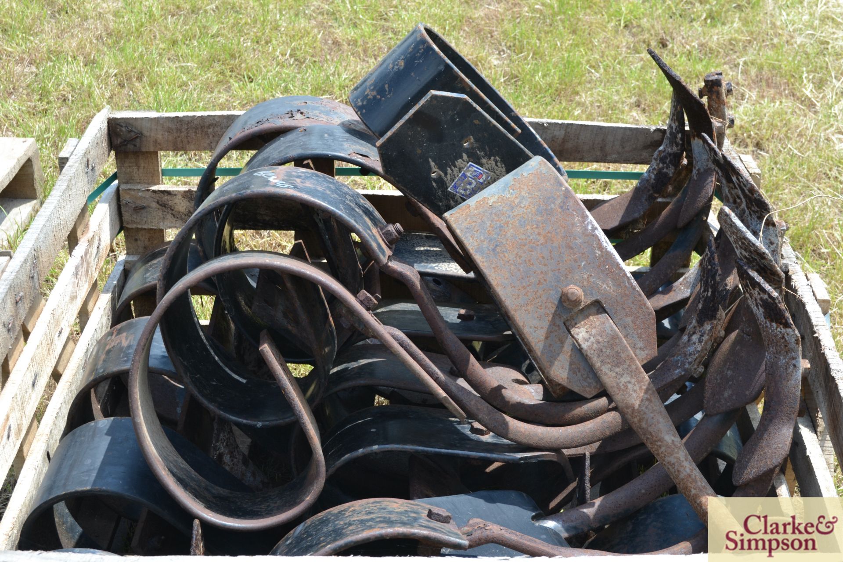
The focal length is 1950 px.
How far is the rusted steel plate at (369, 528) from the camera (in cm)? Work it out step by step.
Edges: (270, 551), (468, 543)
True size: about 24.3 cm
Apparent size = sqrt((468 - 270)^2 + (551 - 543)^2) = 198 px
Depth = focal length * true size / apparent size = 1950 * 24.3 / 198 = 239.3 cm
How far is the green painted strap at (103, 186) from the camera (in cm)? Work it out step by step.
Edges: (86, 203), (117, 173)
True size: about 6.8 cm
Apparent size = sqrt((117 - 86)^2 + (203 - 173)^2) = 43 px
Depth = focal length * true size / apparent size = 1950 * 6.8 / 43 = 308.4 cm
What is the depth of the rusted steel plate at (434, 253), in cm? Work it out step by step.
Edges: (401, 236), (473, 280)
True size: about 12.9 cm
Apparent size = sqrt((473 - 401)^2 + (280 - 236)^2) = 84 px
Depth = focal length * true size / apparent size = 1950 * 12.9 / 84 = 299.5 cm
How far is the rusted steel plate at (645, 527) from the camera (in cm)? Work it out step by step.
Edges: (587, 547), (685, 498)
True size: about 14.4 cm
Apparent size = sqrt((685 - 587)^2 + (547 - 498)^2) = 110 px
Depth = focal length * true size / apparent size = 1950 * 14.4 / 110 = 255.3 cm
